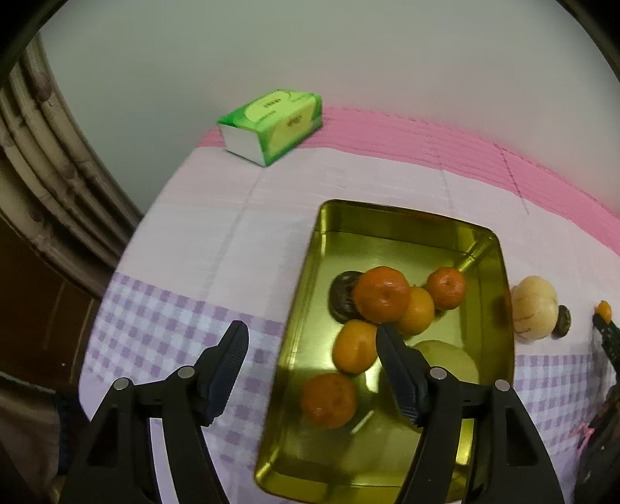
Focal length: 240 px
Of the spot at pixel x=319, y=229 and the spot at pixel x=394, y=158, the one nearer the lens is the spot at pixel x=319, y=229.
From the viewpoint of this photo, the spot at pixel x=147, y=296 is 8 in away.
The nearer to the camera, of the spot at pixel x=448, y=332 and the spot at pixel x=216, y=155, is the spot at pixel x=448, y=332.
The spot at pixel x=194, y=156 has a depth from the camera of 13 in.
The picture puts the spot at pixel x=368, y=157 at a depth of 12 in.
